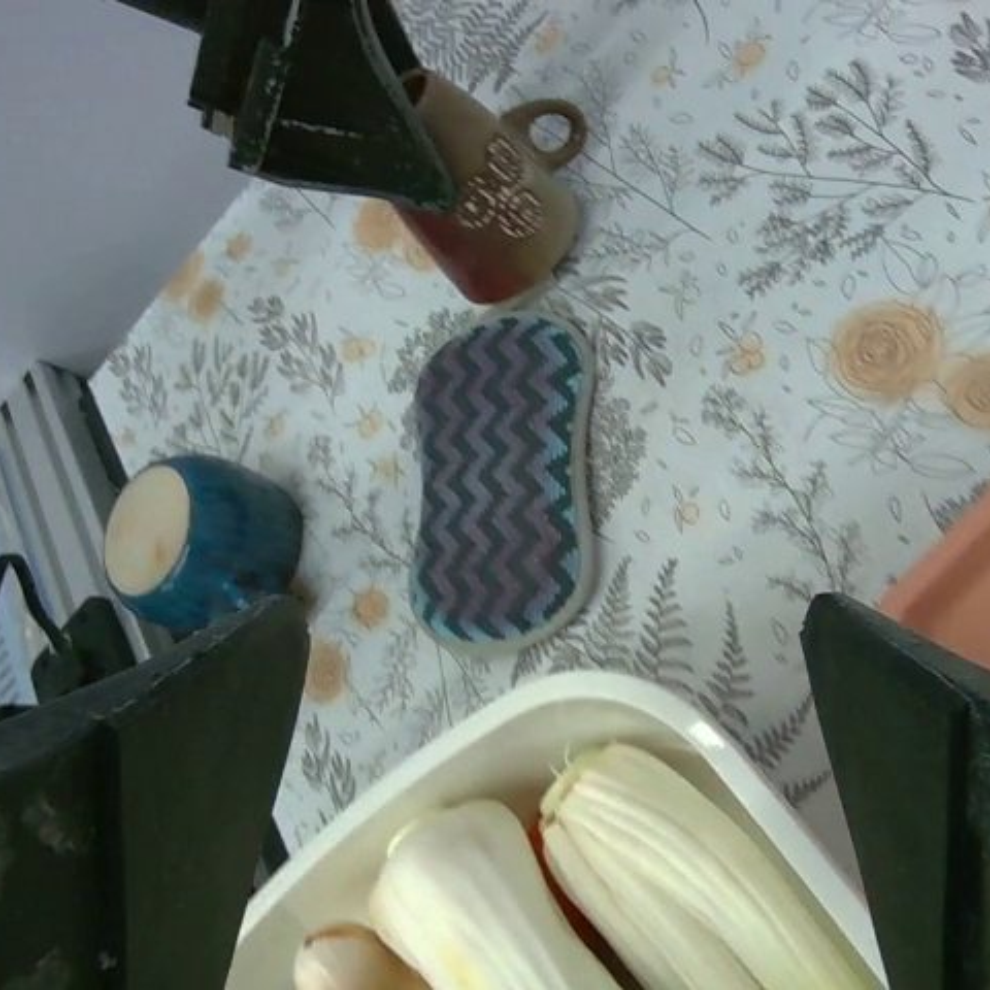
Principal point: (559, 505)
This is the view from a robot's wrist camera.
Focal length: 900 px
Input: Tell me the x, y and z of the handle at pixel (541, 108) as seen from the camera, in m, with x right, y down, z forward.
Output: -0.009, -0.195, 0.438
